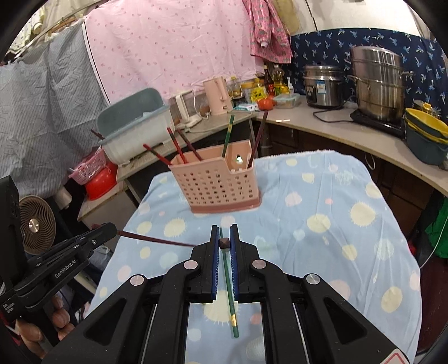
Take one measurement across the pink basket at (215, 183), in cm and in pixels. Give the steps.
True size ≈ 15.9 cm
Edges: (208, 147), (221, 212)
Size in pixels = √((221 − 208)² + (212 − 147)²) = 66 px
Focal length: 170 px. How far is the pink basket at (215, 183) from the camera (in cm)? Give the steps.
Distance from the camera = focal length × true size / size in pixels = 170 × 15.9 / 66 = 41.0 cm
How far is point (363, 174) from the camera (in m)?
0.35
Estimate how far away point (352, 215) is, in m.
0.29
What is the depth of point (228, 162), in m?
0.41
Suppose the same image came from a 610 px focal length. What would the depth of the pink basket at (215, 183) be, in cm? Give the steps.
Distance from the camera = focal length × true size / size in pixels = 610 × 15.9 / 66 = 147.0 cm
